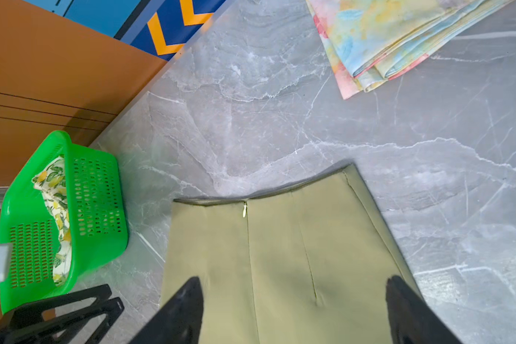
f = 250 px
Question: The floral skirt near (x=389, y=2): how far in front of the fingers, along the direction the hand points?
Answer: 0.217 m.

Question: To aim the TCP right at the floral skirt near (x=389, y=2), is that up or down in the image?
Answer: Up.

Question: For the floral skirt near (x=389, y=2), what's the left/right correction for the gripper?
Answer: Right: 0.098 m.

